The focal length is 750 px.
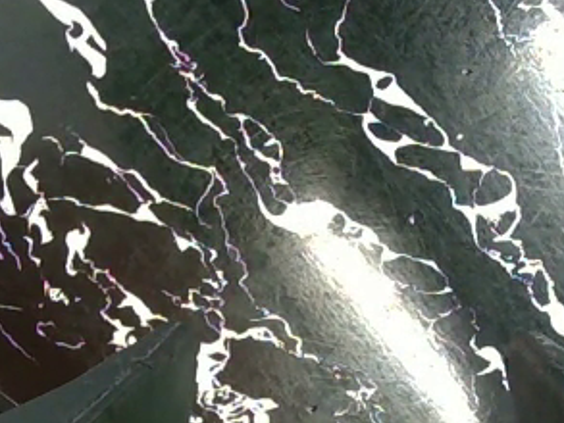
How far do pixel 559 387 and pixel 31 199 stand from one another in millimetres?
277

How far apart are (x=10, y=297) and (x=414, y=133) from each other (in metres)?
0.194

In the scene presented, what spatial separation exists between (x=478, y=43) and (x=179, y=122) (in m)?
0.127

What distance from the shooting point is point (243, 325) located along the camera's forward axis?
0.331 meters

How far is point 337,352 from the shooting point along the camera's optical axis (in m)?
0.325

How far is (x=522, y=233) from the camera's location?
11.94 inches

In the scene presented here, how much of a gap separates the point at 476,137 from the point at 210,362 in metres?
0.152

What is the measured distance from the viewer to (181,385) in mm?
140

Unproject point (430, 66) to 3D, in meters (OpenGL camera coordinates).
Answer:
(0.060, 0.058, -0.301)

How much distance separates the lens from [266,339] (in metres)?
0.330

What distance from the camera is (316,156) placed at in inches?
12.39

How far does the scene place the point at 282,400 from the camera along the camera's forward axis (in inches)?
13.10

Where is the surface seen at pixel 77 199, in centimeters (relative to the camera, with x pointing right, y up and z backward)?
(-8.8, 0.5, -33.7)

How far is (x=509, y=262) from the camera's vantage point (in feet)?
1.004

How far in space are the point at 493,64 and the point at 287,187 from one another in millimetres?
98

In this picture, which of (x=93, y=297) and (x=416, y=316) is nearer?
(x=416, y=316)

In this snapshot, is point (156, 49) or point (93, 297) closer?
point (156, 49)

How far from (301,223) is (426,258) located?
0.180 feet

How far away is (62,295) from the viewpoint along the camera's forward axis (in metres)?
0.345

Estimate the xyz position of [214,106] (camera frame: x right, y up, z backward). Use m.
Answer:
(-0.027, 0.043, -0.320)

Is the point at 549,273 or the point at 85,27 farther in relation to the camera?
the point at 85,27
